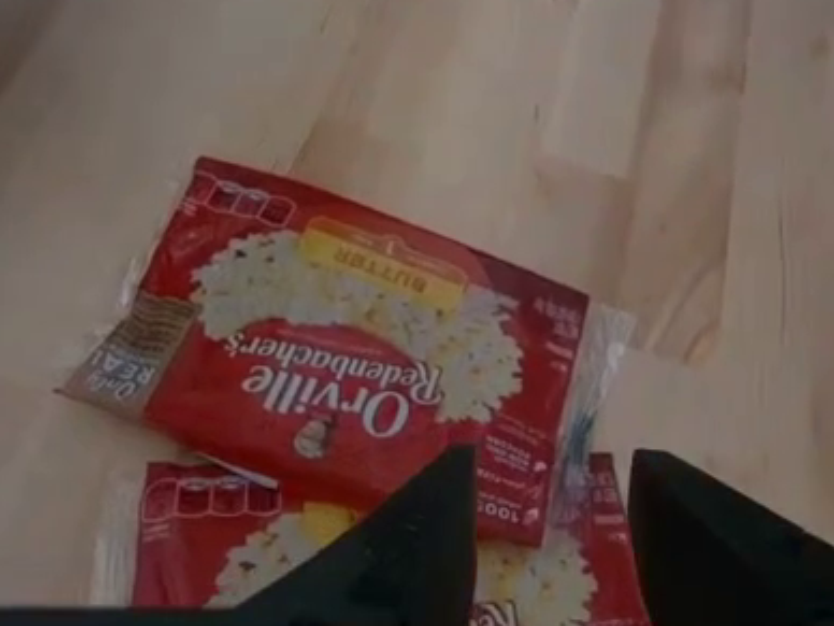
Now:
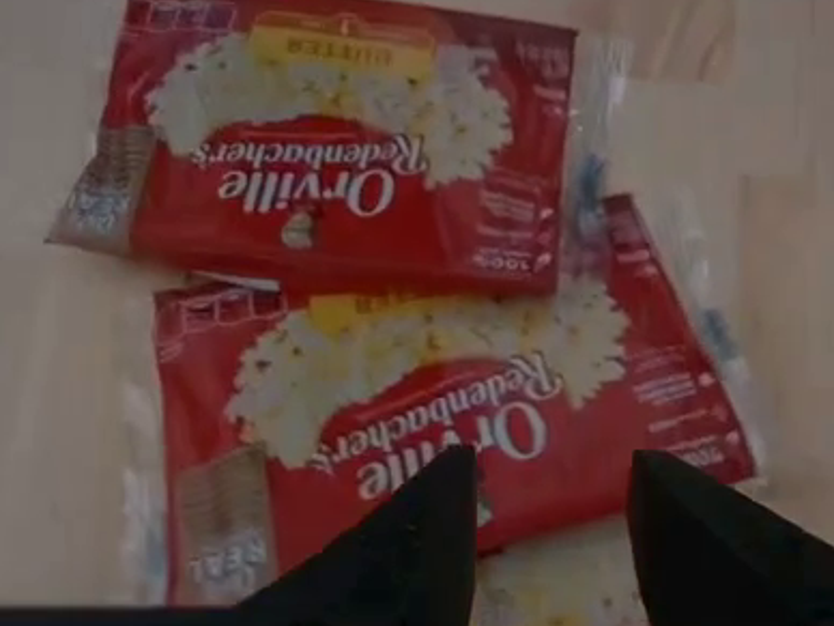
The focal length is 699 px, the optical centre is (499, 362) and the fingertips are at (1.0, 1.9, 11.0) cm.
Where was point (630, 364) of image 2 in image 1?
out of view
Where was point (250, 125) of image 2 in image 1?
[285, 323]
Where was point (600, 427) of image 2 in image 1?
out of view
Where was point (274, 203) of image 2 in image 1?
[293, 405]
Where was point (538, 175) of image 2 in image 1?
[538, 428]
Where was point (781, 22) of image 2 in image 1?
[758, 328]
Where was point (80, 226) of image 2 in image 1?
[97, 387]
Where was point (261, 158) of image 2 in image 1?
[290, 358]
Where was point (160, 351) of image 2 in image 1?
[143, 527]
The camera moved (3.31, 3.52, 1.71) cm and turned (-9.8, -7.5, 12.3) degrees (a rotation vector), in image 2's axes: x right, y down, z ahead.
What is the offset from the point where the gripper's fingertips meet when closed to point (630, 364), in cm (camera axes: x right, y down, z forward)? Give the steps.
In image 1: out of view, so can't triangulate
Depth ~ 21.1 cm
Right of the camera = (x - centre x) * depth / focal length = (630 - 499) * 21.1 / 699 = 4.0 cm
Down from the camera = (y - centre y) * depth / focal length = (364 - 362) * 21.1 / 699 = 0.1 cm
From the fingertips = (right, down, depth) - fingertips = (4.0, 0.1, 21.1) - (1.0, 1.9, 11.0) = (3.0, -1.8, 10.1) cm
Is that point where the fingertips would close? no
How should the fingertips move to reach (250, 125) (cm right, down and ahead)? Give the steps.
In image 1: (285, 323)
Lens distortion: small
With the camera's turn undone = (285, 323) rotated by (9.8, 7.5, -12.3) degrees = (362, 241)
Shift in y = 241 - 125 = 116 px
Pixels from centre = 241 - 362 = -121 px
Depth = (focal length * move down - pixels from centre * move ahead) / shift = (699 * 3.52 - (-121) * 1.71) / 116 = (2460.48 - (-206.91)) / 116 = 2667.39 / 116 = 23.0 cm
Right of the camera = (x - centre x) * depth / focal length = (250 - 499) * 23.0 / 699 = -8.2 cm
Down from the camera = (y - centre y) * depth / focal length = (125 - 362) * 23.0 / 699 = -7.8 cm
From the fingertips = (right, down, depth) - fingertips = (-8.2, -7.8, 23.0) - (1.0, 1.9, 11.0) = (-9.2, -9.7, 12.0) cm
Is that point where the fingertips would close? no
